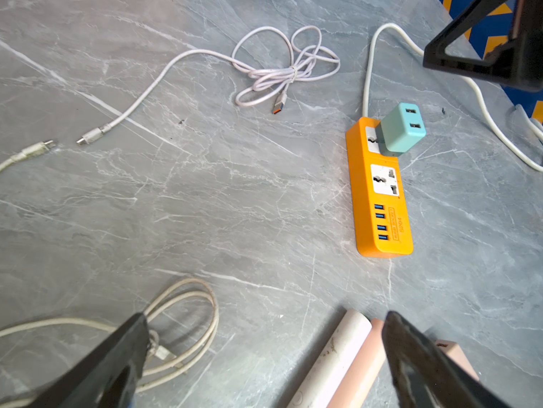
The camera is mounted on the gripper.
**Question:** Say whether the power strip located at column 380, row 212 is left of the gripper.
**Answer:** no

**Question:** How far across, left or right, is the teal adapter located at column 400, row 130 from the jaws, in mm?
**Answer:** right: 143 mm

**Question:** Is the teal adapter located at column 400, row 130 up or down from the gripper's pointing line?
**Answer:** up

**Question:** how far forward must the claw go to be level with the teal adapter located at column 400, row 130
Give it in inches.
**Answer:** 7.7 in

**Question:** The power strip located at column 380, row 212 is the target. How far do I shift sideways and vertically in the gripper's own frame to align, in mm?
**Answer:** right: 125 mm, down: 53 mm

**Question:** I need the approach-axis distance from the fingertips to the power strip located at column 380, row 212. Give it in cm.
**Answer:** 16.2 cm

